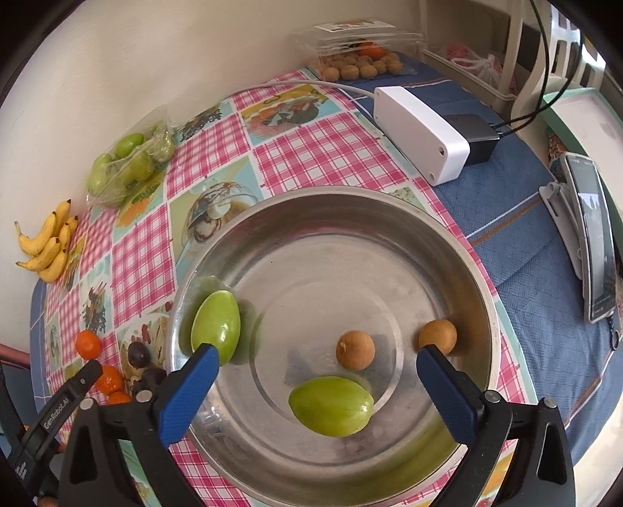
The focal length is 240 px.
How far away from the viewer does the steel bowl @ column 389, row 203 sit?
15.6 cm
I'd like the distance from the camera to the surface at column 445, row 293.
15.2 cm
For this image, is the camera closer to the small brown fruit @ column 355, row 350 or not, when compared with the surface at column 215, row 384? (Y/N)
Y
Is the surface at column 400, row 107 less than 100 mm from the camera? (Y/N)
N
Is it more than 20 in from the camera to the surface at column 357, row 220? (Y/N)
N
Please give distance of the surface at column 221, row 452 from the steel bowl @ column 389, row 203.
22.0 cm
